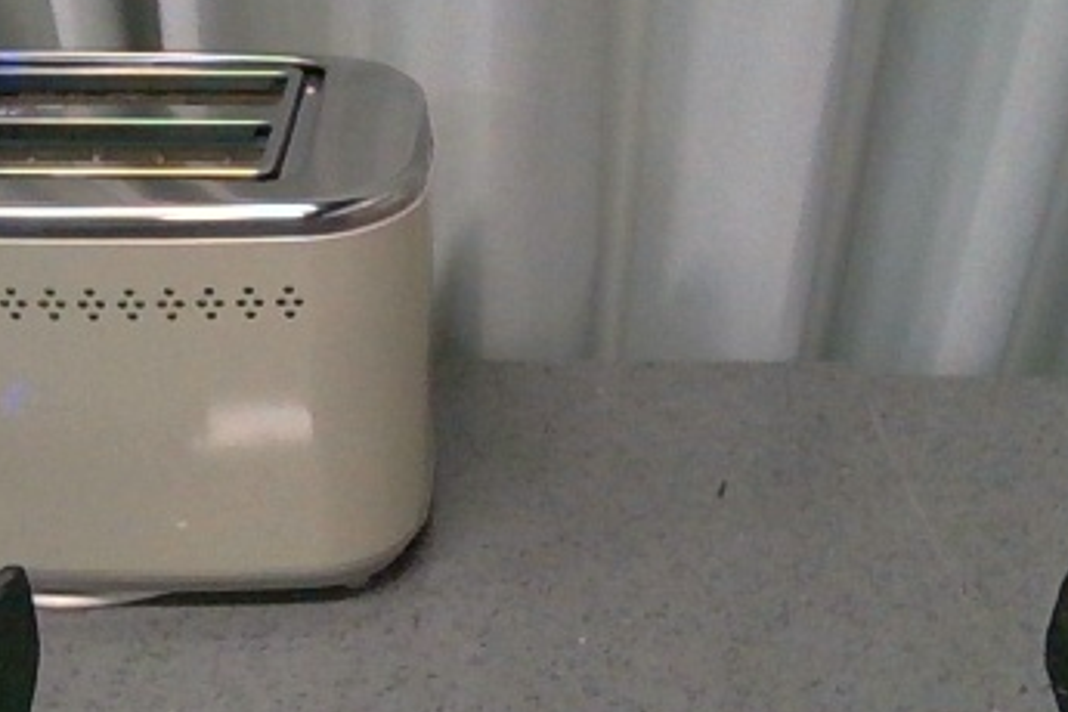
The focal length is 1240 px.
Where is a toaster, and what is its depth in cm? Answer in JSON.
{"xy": [119, 354], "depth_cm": 42.9}
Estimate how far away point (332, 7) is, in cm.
62.2
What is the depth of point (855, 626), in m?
0.49
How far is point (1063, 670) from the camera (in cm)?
9.8
